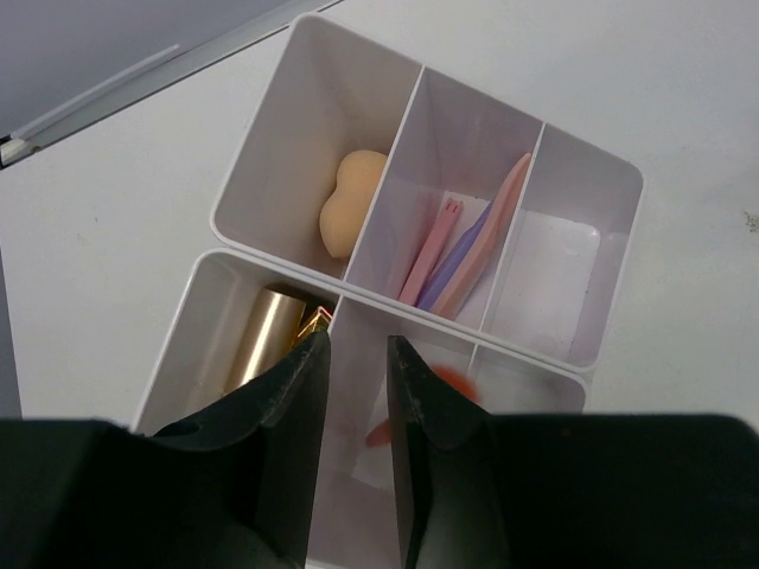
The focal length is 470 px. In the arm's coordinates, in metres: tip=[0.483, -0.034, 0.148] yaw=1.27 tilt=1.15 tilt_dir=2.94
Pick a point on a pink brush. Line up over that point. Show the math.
Pink brush: at (446, 219)
Going straight down, the gripper lands at: (412, 376)
Offset right in the image ≈ 0.024 m
Offset up in the image ≈ 0.088 m
Image right, in the arm's axes = (cos(yaw), sin(yaw)) = (cos(1.27), sin(1.27)) = (0.296, 0.955)
Image up, in the arm's axes = (-sin(yaw), cos(yaw)) = (-0.955, 0.296)
Move = offset right · image right + offset up · image up = 0.024 · (0.296, 0.955) + 0.088 · (-0.955, 0.296) = (-0.077, 0.049) m
Goal = tip + move = (0.483, -0.034) + (-0.077, 0.049) = (0.406, 0.015) m
Distance to move = √((-0.077)² + 0.049²) = 0.091 m
Already lined up (within 0.02 m)? 0.091 ≥ 0.02, so no
